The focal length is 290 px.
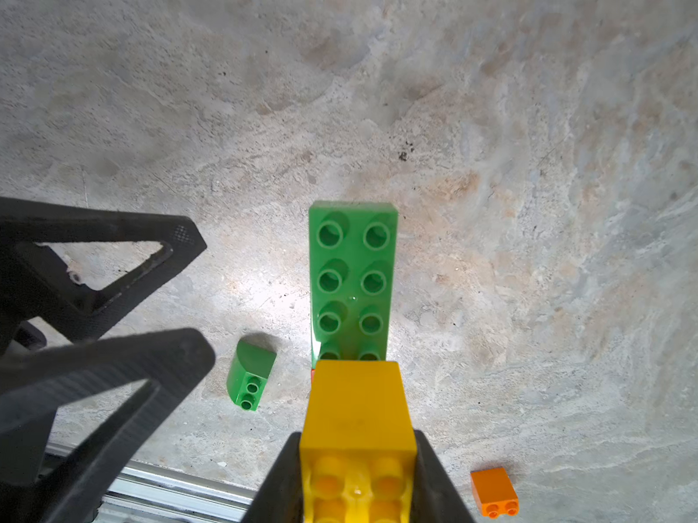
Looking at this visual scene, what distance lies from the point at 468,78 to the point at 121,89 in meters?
0.20

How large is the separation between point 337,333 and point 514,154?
160 millimetres

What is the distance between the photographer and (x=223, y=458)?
27.4 cm

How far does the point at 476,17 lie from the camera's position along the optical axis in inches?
6.60

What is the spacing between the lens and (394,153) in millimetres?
189

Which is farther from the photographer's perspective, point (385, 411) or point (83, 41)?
point (83, 41)

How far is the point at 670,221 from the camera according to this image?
199mm

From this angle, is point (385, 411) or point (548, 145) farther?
point (548, 145)

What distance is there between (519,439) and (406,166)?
0.25 m

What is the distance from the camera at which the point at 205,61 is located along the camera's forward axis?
176 millimetres

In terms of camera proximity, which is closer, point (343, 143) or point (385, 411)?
point (385, 411)

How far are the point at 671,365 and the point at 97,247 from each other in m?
0.45

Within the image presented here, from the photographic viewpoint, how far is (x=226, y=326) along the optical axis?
229 millimetres

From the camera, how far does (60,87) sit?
0.595 ft

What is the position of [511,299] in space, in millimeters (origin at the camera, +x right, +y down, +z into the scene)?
(122, 27, 219)

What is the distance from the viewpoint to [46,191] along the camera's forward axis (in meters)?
0.20

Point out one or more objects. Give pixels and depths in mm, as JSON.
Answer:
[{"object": "yellow brick", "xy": [355, 398], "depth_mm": 92}]

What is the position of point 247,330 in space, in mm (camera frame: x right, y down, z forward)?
(-80, 51, 230)
